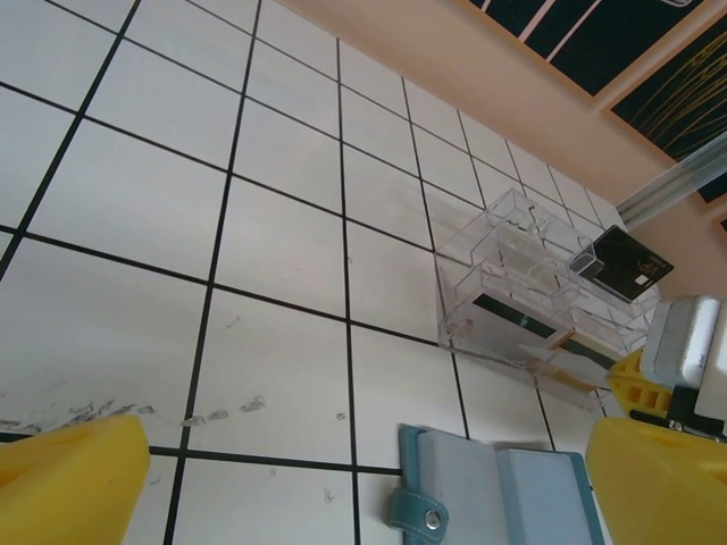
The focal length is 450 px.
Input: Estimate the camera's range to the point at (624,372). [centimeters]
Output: 28 cm
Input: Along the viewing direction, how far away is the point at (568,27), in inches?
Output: 23 in
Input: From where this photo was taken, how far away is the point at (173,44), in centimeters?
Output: 37 cm
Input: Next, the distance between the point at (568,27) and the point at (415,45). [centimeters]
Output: 20 cm
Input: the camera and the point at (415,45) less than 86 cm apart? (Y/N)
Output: Y
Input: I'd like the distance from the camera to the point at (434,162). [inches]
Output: 20 in
